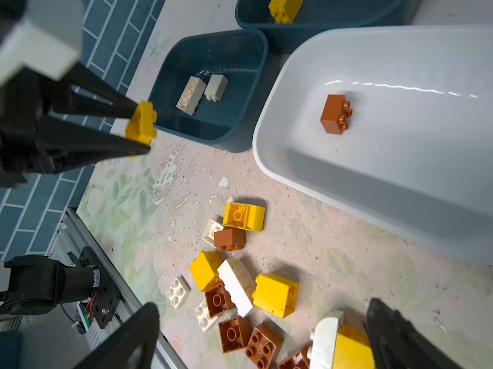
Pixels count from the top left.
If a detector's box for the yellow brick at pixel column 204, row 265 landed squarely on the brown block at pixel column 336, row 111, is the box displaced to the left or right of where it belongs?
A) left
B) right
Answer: B
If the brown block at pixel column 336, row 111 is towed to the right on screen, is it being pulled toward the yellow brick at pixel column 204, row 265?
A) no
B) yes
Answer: A
